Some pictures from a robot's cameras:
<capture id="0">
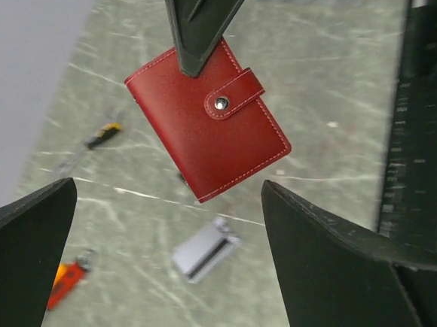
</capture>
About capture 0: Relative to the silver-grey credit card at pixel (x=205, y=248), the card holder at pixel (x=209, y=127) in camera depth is closer.
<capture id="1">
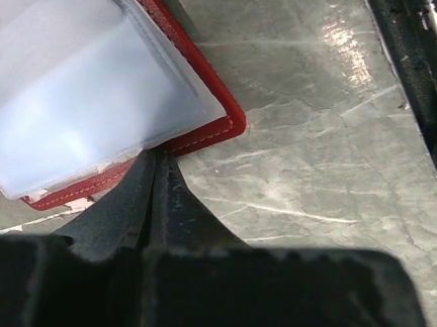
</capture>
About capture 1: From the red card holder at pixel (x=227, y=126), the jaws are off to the left as seen in the photo.
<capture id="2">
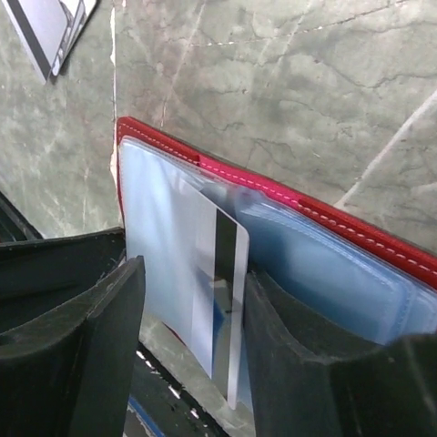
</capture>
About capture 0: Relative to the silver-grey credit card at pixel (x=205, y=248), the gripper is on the left.
